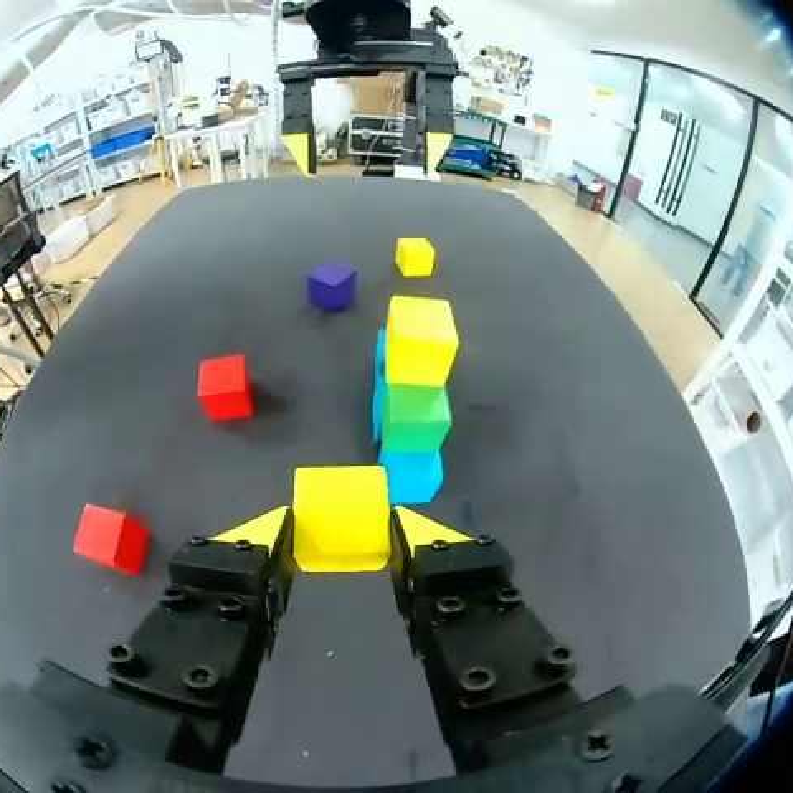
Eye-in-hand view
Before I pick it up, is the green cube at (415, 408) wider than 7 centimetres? Nope
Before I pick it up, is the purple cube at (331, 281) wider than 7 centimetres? Nope
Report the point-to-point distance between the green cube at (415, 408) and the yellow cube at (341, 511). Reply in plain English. About 7.4 centimetres, straight-line.
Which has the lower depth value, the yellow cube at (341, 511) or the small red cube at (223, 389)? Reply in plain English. Looks like the yellow cube.
